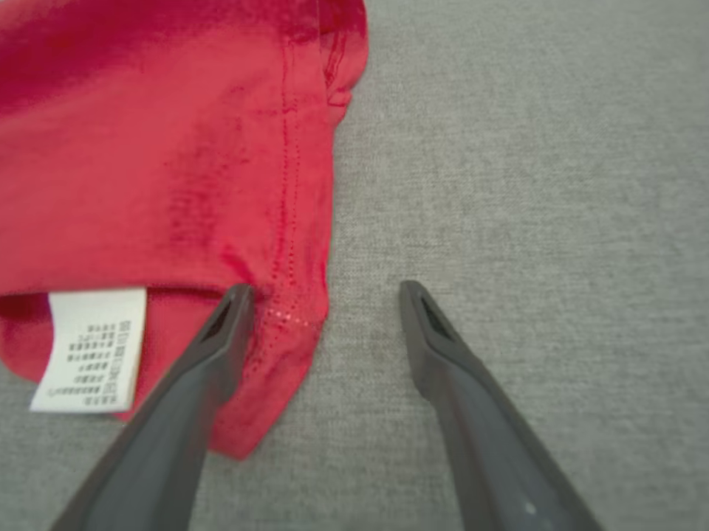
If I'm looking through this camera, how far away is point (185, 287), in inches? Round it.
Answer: 4 in
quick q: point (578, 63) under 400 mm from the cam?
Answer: Yes
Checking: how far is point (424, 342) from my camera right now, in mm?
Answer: 86 mm
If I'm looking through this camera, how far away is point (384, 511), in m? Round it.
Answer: 0.08 m
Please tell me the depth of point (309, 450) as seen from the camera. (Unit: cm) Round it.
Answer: 9 cm
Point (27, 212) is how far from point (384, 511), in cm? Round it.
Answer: 14 cm
